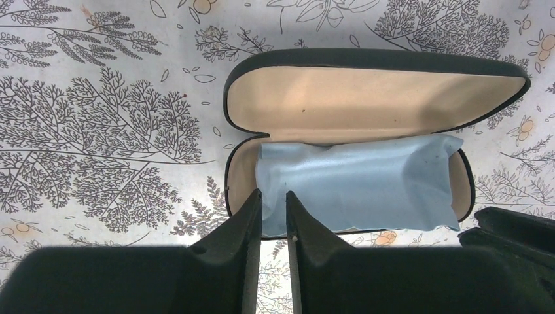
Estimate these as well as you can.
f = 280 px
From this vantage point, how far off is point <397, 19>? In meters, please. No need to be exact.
around 0.16 meters
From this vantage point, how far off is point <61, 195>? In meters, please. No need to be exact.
around 0.17 meters
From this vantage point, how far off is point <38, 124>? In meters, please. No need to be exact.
around 0.15 meters
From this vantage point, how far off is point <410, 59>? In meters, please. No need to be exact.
around 0.12 meters
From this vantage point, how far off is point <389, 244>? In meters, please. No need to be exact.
around 0.24 meters
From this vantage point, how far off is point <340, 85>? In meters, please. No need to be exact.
around 0.16 meters
